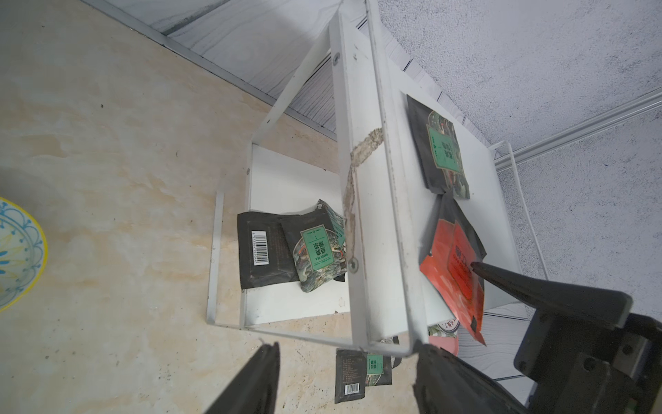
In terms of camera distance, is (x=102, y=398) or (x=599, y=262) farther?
(x=599, y=262)

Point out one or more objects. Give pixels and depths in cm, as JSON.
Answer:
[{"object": "red-orange tea bag", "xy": [444, 258], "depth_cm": 15.5}]

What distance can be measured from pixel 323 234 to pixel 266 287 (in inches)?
3.62

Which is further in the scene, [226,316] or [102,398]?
[226,316]

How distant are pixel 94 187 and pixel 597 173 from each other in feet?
3.475

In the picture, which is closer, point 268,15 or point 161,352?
point 161,352

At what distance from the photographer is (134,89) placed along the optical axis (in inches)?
13.97

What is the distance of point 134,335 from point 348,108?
0.365 meters

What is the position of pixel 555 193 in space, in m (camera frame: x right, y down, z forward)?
(0.631, -0.073, 0.676)

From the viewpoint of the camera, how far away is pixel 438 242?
15.6 centimetres

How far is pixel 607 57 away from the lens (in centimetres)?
46.8

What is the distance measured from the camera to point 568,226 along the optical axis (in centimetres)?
64.4

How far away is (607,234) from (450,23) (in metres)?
0.625

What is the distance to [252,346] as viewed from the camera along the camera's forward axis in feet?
1.229

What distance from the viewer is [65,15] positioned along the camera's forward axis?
32.4 centimetres

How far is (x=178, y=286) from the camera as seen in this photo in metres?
0.333

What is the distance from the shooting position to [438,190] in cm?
17.9

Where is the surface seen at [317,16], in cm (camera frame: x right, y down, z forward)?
(-3.5, -30.9, 37.7)
